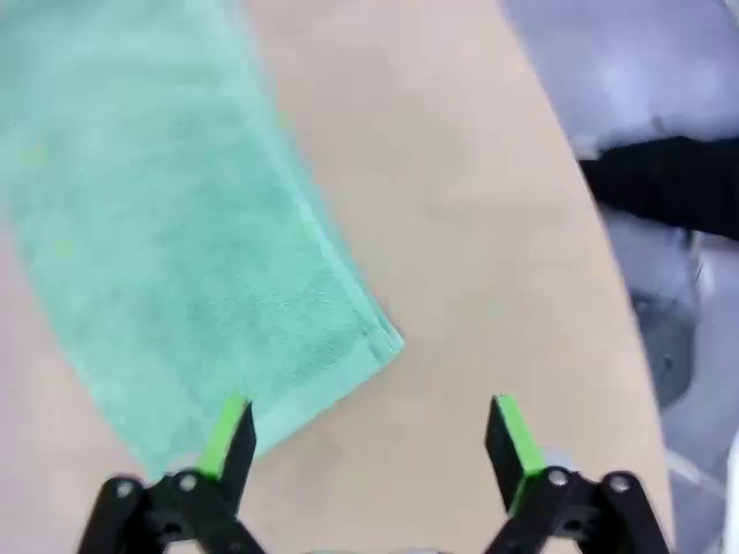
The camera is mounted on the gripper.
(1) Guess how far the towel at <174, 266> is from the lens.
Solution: ~0.209 meters
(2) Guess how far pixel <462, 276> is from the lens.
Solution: ~0.243 meters
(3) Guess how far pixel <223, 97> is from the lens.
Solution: ~0.206 meters
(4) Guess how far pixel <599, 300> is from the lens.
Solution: ~0.268 meters
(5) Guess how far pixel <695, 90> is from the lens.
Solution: ~1.384 meters
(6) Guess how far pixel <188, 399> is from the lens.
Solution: ~0.215 meters
